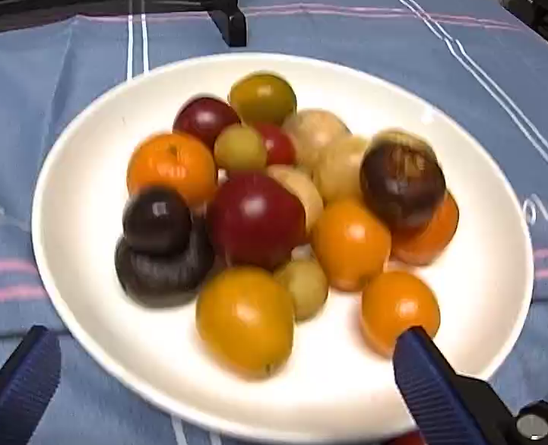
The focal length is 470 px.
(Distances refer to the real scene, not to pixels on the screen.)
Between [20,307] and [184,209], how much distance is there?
8.6cm

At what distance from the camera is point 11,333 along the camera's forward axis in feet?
0.59

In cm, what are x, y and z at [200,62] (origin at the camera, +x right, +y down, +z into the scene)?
(-4.7, -10.6, 29.3)

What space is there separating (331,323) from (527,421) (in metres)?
0.14

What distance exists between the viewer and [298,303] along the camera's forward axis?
19.3 cm

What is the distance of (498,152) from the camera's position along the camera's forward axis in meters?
0.32

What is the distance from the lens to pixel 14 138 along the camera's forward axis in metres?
0.26

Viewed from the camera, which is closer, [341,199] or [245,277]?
[245,277]

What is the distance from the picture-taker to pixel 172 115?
0.934ft

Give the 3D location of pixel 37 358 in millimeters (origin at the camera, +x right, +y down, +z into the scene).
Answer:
(-54, 33, 96)

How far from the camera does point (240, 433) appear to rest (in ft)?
0.47

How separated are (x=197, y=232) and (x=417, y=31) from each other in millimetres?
365

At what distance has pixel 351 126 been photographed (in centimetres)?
30.5

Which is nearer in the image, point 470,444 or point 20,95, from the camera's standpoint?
point 470,444

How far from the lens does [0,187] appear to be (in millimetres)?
233

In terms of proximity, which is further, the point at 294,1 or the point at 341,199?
the point at 294,1

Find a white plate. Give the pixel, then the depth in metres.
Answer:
(89, 320), 0.169 metres

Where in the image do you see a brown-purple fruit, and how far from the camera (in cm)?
[401,180], 19.6 cm

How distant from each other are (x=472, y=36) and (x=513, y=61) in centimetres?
5.4
